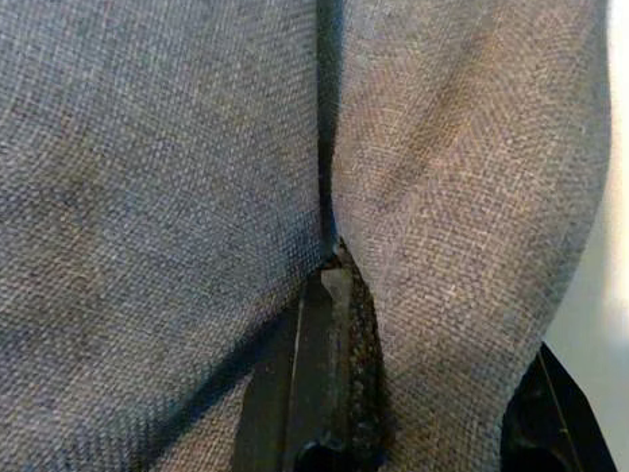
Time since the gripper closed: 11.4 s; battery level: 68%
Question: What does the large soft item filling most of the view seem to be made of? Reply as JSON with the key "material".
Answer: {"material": "woven fabric"}

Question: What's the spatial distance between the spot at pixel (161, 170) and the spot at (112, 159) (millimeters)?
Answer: 7 mm

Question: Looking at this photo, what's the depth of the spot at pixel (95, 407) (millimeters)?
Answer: 76 mm

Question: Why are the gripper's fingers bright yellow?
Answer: The gripper's fingers aren't yellow; they are black.

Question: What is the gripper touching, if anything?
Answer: Greyish woven fabric

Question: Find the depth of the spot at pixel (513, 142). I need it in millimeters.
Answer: 72 mm

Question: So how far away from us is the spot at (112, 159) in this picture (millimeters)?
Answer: 76 mm

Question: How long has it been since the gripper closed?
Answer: 11.4 s

